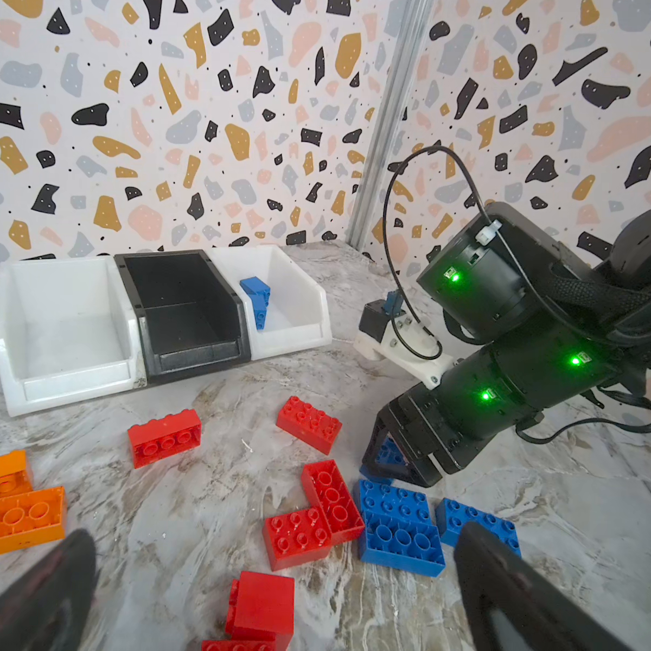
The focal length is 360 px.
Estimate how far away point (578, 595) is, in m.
0.312
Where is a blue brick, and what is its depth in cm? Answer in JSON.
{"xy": [395, 543], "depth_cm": 30.0}
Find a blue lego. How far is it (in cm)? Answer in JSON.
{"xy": [449, 511], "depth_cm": 33.3}
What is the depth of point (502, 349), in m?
0.251
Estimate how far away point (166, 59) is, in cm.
51.6
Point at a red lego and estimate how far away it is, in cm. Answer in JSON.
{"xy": [167, 437], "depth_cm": 33.9}
